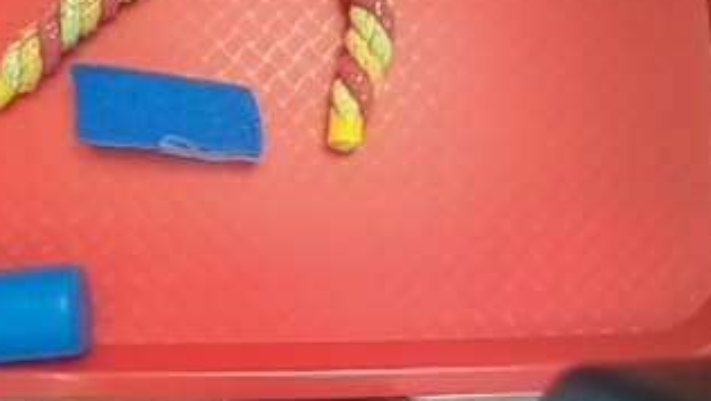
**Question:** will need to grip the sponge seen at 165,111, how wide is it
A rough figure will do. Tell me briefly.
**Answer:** About 0.03 m across.

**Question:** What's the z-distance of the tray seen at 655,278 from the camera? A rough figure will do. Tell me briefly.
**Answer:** Roughly 0.28 m.

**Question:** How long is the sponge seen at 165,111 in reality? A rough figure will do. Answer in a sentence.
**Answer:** That's around 0.07 m.

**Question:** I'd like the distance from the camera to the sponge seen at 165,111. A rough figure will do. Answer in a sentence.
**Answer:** The camera is 0.27 m from the sponge seen at 165,111.

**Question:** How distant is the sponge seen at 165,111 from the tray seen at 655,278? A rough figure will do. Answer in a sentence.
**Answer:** I'd say 0.20 m.

